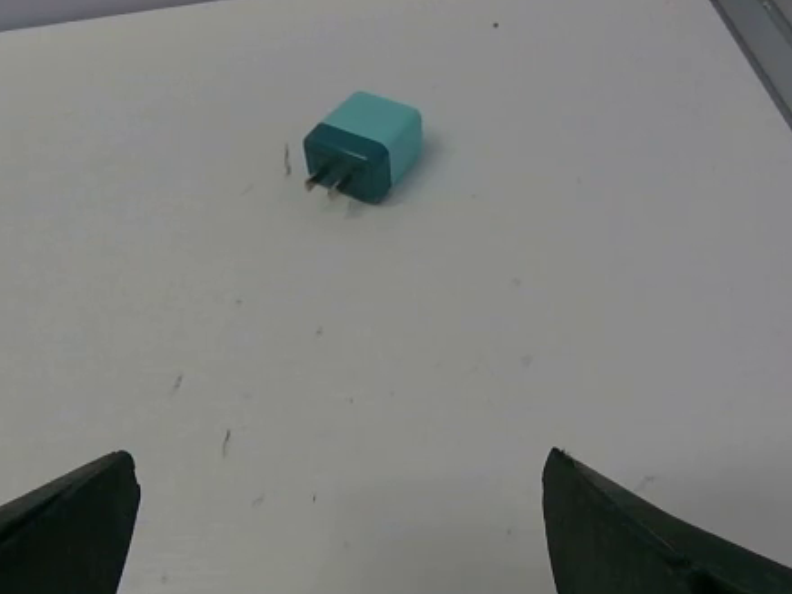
(1) How wide does the teal charger plug located at (364, 146) measure? Use centimeters. Digits only.
Solution: 5.2
